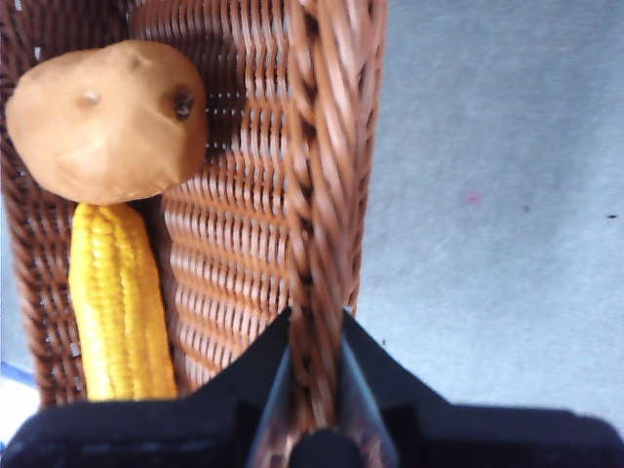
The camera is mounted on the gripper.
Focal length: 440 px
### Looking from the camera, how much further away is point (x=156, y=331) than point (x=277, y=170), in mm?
~46 mm

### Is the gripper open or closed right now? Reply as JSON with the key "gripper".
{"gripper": "closed"}

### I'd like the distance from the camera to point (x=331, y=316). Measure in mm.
~109 mm

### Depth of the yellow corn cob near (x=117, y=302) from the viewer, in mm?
~206 mm

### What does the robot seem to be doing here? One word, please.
Grasping

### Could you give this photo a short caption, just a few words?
Gripper at a wicker basket of vegetables

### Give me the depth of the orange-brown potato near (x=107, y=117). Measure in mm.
~156 mm

